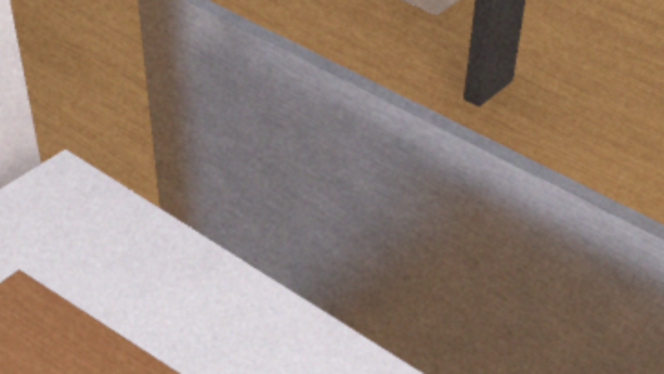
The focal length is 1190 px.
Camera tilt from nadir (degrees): 50°
